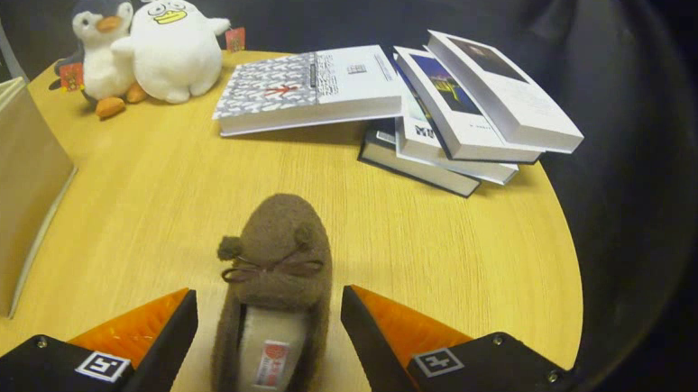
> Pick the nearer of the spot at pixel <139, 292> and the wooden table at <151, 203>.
spot at pixel <139, 292>
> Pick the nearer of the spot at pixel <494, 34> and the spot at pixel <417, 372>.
spot at pixel <417, 372>
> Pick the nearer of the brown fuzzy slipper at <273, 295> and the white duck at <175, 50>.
brown fuzzy slipper
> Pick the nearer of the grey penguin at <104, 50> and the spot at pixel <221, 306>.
spot at pixel <221, 306>
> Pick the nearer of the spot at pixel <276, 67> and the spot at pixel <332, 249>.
spot at pixel <332, 249>
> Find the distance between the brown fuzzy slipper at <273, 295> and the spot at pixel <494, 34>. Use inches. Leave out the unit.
33.5
